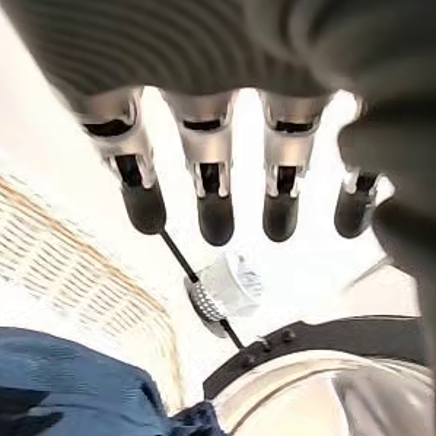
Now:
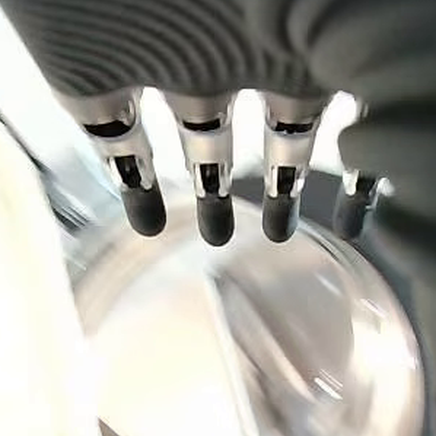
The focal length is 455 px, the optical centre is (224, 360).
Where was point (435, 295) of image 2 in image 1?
on the gripper
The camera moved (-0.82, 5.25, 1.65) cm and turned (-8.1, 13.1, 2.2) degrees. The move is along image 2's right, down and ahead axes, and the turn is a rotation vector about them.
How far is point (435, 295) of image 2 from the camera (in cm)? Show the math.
Match in image 1: it moves with the camera, so can't triangulate
Depth ≈ 6.1 cm
